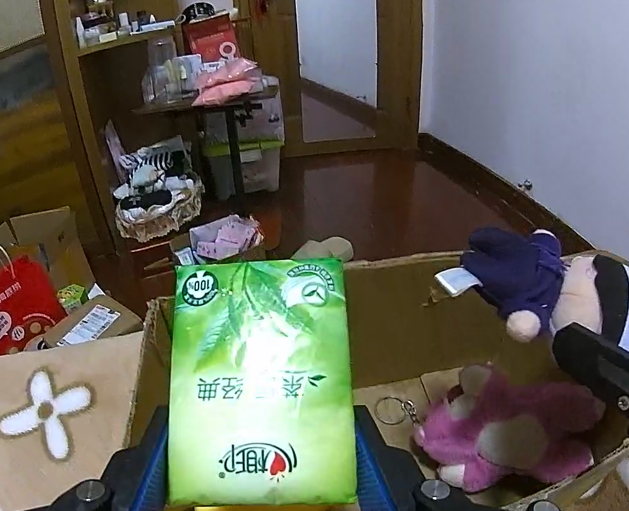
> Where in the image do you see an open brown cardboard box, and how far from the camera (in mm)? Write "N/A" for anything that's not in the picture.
(399, 307), 234mm
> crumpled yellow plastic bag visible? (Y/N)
N.
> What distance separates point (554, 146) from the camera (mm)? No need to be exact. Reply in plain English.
The distance from the camera to point (554, 146) comes out to 1236mm.
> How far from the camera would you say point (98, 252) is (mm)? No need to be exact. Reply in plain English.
The camera sees point (98, 252) at a depth of 1168mm.
